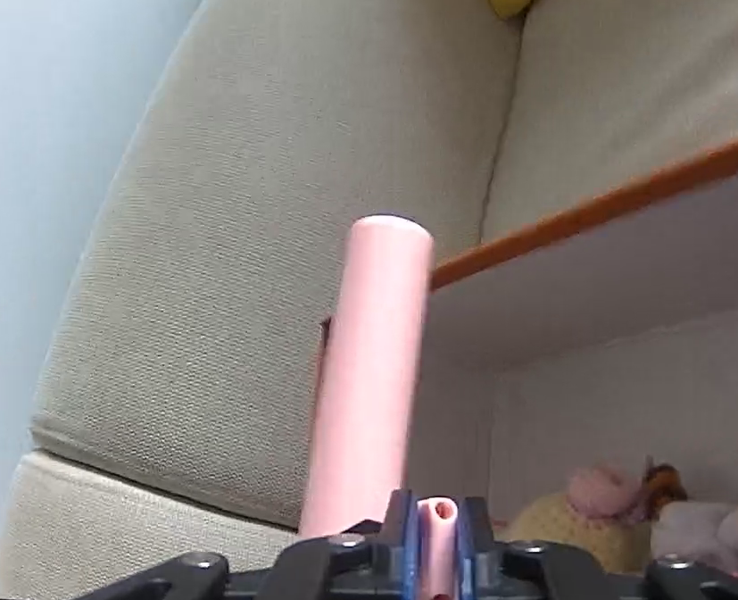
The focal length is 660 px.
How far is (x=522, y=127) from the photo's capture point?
0.56 meters

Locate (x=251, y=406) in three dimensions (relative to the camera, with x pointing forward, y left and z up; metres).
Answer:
(0.492, 0.090, -0.079)

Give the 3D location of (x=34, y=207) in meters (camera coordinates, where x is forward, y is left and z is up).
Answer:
(0.660, 0.368, 0.106)

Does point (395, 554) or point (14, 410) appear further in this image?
point (14, 410)

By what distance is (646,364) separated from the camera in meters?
0.33

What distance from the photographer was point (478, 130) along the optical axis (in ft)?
1.94

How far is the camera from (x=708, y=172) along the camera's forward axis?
0.651 feet

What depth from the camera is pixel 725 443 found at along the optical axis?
0.899ft

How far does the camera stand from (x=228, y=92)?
0.57m

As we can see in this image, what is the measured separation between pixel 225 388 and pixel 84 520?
0.15m

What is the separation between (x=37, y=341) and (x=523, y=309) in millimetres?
533

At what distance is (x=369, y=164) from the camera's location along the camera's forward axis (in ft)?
1.83

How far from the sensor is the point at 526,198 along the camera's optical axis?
514 mm

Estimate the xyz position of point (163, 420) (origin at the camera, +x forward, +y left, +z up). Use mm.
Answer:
(484, 158, -88)

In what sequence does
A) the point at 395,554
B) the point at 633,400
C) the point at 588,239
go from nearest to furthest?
the point at 395,554 < the point at 588,239 < the point at 633,400

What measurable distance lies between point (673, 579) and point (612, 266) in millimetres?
217

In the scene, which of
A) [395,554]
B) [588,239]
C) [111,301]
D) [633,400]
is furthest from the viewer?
[111,301]

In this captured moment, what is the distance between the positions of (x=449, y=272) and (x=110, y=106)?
0.57m

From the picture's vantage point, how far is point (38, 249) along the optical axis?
2.157 feet

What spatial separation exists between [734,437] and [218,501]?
36.1cm

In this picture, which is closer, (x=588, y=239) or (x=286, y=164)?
(x=588, y=239)

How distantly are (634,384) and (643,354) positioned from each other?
1.7 cm

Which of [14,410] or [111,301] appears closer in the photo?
[111,301]
